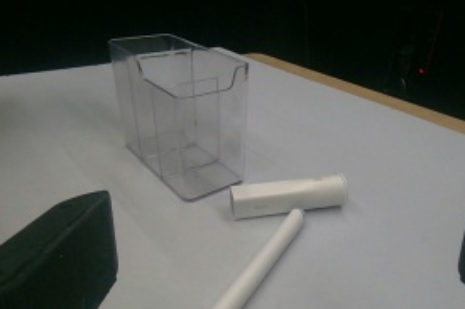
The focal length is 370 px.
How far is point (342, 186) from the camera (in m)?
0.28
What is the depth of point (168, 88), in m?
0.33
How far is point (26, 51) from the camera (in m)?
0.77
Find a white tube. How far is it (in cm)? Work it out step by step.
Position in the image: (261, 200)
Edge pixels: (233, 202), (345, 187)
Apparent size = √((345 − 233)² + (202 − 187)²) = 113 px
Real size ≈ 8.7 cm
Distance = focal length × real size / apparent size = 370 × 8.7 / 113 = 28.5 cm
